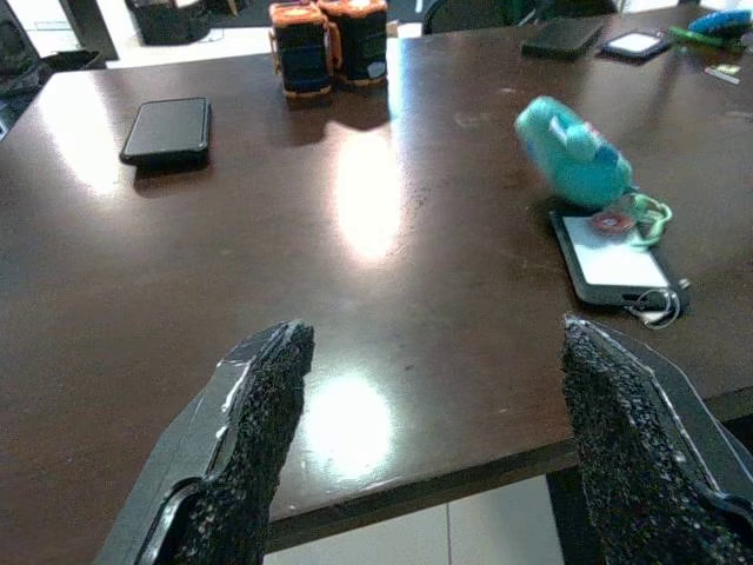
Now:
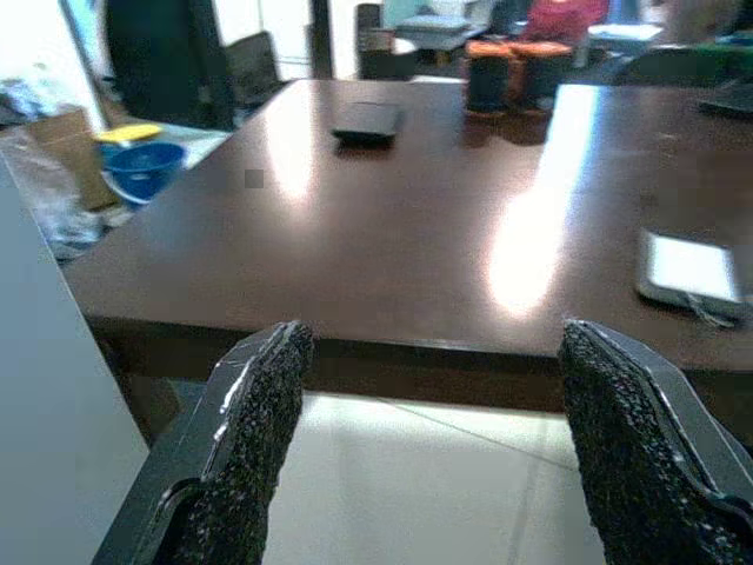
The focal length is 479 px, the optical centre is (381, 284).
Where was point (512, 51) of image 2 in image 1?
[323, 12]
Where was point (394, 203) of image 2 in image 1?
[238, 248]
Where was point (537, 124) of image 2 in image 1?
[372, 96]
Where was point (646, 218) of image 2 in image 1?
[523, 201]
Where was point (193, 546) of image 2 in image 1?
on the gripper
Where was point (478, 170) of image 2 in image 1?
[325, 173]
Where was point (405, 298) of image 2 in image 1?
hidden
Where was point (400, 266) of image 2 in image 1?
hidden
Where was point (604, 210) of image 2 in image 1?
[479, 201]
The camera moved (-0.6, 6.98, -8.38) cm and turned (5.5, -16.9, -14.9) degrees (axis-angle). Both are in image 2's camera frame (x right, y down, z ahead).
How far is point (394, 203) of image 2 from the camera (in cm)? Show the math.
Same point in image 1: (238, 248)
Lens distortion: small
Corrected for the turn = (238, 248) rotated by (-5.5, 16.9, 14.9) degrees = (390, 278)
Disparity in y = 278 - 203 = 75 px
Pixels from centre = 278 - 284 = -6 px
Depth = (focal length · move down - pixels from centre · move ahead) / disparity = (479 · 6.98 - (-6) · (-8.38)) / 75 = (3343.42 - 50.28) / 75 = 3293.14 / 75 = 43.9 cm
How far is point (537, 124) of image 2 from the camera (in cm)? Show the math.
Same point in image 1: (372, 96)
Lens distortion: small
Corrected for the turn = (372, 96) rotated by (-5.5, 16.9, 14.9) degrees = (558, 161)
Disparity in y = 161 - 124 = 37 px
Pixels from centre = 161 - 284 = -123 px
Depth = (focal length · move down - pixels from centre · move ahead) / disparity = (479 · 6.98 - (-123) · (-8.38)) / 37 = (3343.42 - 1030.74) / 37 = 2312.68 / 37 = 62.5 cm
